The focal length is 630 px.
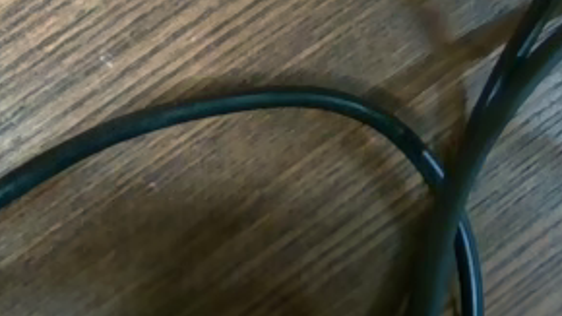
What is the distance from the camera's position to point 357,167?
0.358ft

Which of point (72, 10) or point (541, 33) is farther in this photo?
point (541, 33)

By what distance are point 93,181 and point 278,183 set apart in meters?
0.030

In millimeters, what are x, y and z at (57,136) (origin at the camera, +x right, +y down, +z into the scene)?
(-35, -3, 95)

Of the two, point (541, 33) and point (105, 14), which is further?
point (541, 33)

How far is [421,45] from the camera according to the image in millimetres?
110

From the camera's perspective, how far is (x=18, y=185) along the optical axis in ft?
0.305

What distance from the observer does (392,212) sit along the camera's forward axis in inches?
4.39

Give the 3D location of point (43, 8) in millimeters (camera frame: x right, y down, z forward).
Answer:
(-37, -23, 92)

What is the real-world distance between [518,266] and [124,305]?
0.069 m

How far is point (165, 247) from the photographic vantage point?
0.101 m

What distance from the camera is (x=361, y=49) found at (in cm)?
10.7

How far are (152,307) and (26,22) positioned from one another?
50 mm

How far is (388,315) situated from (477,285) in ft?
0.053

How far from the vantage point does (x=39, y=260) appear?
9.6 centimetres

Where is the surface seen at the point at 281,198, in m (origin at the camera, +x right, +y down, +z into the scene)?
(0.000, 0.007, 0.106)

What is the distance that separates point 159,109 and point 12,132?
0.077ft

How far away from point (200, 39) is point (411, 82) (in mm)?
37

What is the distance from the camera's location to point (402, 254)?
11.3 cm

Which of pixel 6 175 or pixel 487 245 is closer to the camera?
pixel 6 175

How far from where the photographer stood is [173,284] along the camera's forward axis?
0.335 ft
